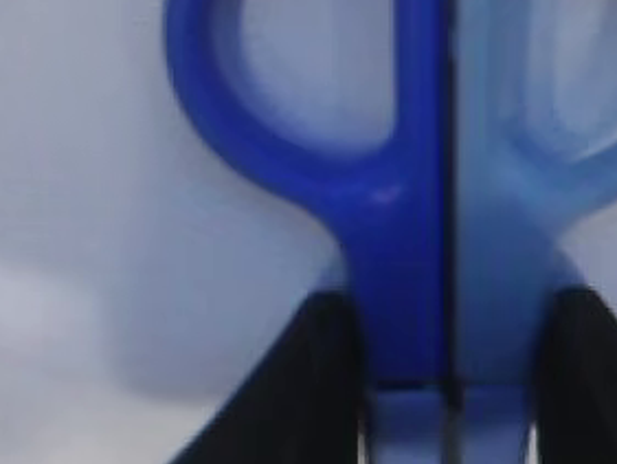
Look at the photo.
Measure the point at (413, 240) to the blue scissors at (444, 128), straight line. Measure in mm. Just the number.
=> 12
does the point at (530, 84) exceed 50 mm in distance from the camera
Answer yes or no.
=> Yes
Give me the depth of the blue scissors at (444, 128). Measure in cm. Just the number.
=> 10.3
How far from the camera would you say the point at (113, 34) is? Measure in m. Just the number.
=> 0.107
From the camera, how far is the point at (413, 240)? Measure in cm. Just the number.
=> 10.7
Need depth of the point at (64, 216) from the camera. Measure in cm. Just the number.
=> 11.7
